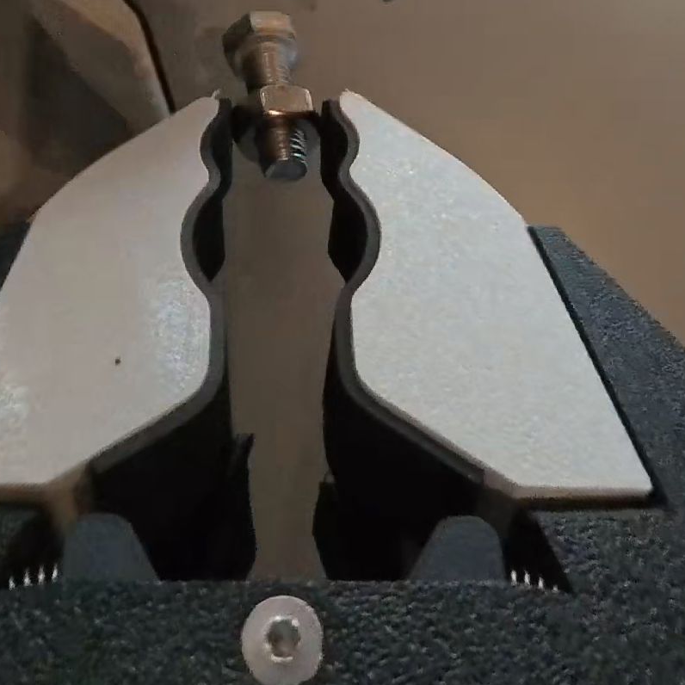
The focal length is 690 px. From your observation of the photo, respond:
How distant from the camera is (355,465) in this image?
78 mm

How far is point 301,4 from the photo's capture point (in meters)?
0.220

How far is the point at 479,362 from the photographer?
0.078 meters

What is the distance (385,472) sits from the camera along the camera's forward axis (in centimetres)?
7.6

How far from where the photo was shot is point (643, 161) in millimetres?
265
